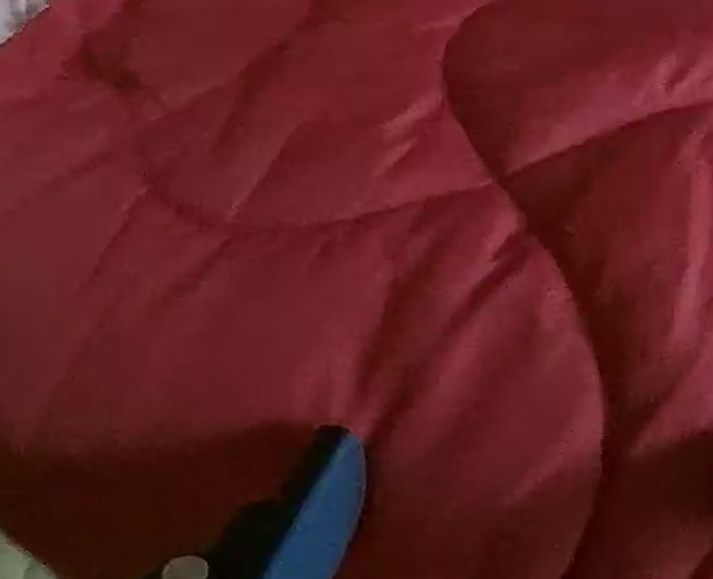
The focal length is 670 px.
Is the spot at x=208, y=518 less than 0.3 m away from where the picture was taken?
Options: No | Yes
Yes
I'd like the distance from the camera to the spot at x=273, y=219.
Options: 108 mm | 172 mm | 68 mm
172 mm
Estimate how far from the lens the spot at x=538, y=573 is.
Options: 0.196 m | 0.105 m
0.105 m
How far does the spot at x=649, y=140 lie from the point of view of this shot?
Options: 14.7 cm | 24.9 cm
14.7 cm
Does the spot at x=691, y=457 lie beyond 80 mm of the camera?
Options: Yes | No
Yes
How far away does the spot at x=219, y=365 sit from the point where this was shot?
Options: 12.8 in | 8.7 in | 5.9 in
5.9 in
